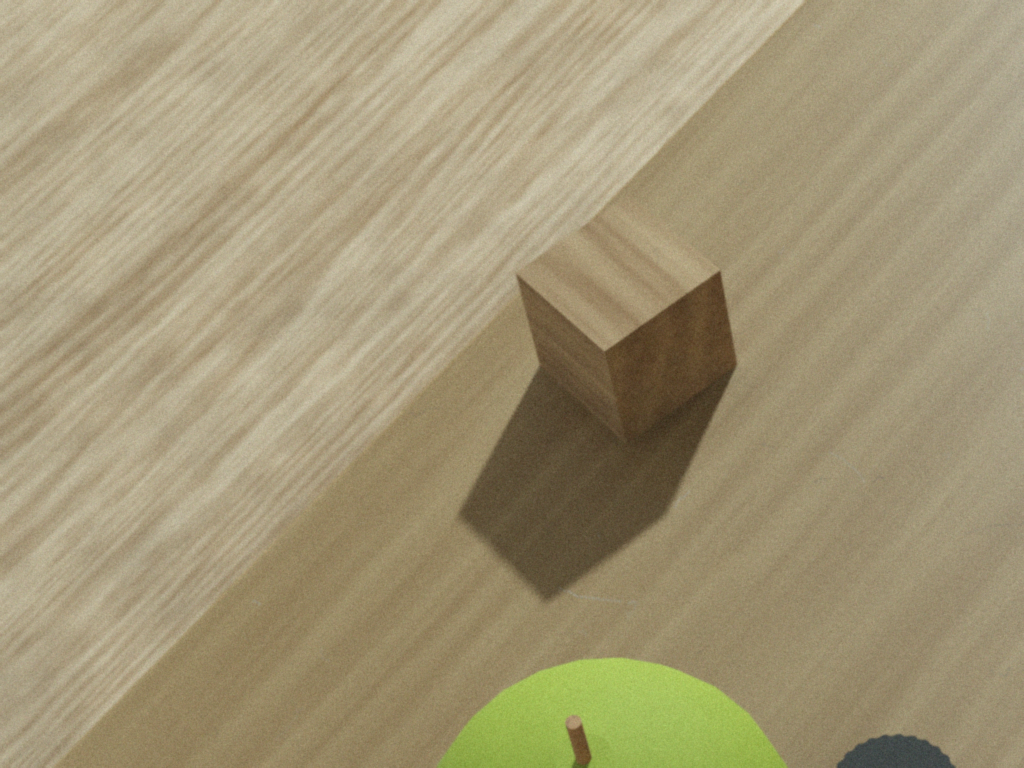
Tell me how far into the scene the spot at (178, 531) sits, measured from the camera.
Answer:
159.3 cm
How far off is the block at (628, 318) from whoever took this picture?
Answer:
52.5 cm
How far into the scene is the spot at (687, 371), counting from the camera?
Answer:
54.1 cm
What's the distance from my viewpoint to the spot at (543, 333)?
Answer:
54.5 cm
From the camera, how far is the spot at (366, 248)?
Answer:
170.7 cm
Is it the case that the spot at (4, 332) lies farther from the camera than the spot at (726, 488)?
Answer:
yes
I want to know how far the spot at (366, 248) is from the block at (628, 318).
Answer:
119.0 cm
